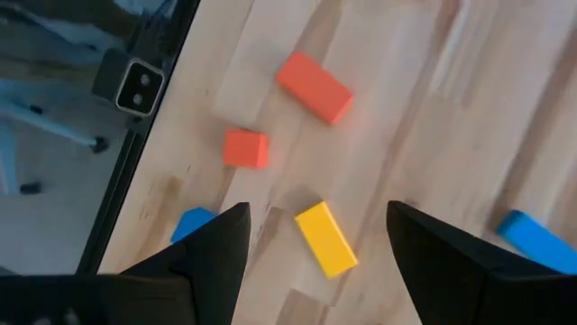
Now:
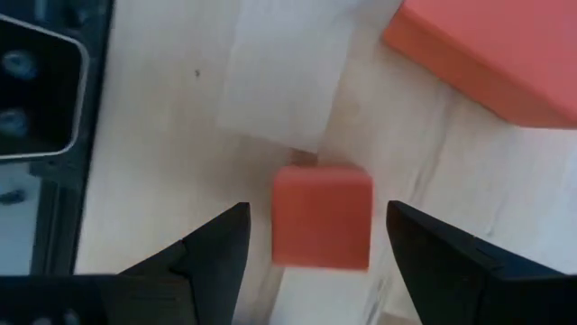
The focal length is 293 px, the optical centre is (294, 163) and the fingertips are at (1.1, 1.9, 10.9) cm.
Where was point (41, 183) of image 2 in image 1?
[127, 131]
